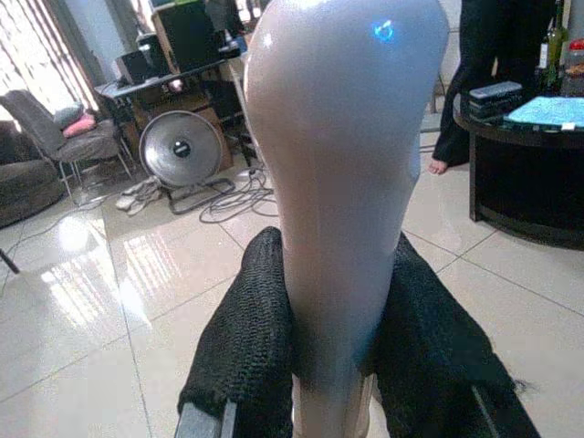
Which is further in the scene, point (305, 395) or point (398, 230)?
point (305, 395)

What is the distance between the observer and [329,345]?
0.069 m

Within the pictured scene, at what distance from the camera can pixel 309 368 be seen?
0.075m

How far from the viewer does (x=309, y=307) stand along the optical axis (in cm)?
6.6

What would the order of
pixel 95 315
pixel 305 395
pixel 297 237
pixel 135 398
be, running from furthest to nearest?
pixel 95 315 → pixel 135 398 → pixel 305 395 → pixel 297 237

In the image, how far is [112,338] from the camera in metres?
1.287

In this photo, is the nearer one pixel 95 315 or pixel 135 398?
pixel 135 398

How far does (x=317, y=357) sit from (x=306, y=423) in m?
0.033

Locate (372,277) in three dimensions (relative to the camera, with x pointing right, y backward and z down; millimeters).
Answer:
(13, -62, 10)

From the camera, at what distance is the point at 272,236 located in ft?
0.248

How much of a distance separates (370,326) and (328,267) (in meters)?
0.016

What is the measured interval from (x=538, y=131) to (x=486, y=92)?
0.297 m

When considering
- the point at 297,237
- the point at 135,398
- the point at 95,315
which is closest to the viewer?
the point at 297,237

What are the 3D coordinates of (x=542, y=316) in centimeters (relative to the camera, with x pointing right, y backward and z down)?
(64.8, -97.3, 25.7)

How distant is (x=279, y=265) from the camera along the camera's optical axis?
6.9 centimetres

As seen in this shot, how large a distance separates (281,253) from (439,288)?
30mm

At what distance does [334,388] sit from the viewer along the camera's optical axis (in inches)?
3.08

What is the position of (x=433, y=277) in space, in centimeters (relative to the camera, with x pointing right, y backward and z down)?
(2.6, -7.1, 1.1)

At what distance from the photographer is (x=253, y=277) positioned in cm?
6.7

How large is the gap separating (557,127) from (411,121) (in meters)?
1.184

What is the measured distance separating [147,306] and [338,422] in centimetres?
144.9

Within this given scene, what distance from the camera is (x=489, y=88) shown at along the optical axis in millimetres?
1252
